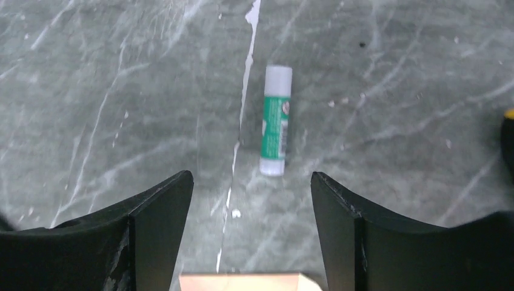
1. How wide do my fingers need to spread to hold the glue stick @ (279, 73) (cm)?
1.9 cm
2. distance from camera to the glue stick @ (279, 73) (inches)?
7.5 in
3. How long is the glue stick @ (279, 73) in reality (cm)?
8.2 cm
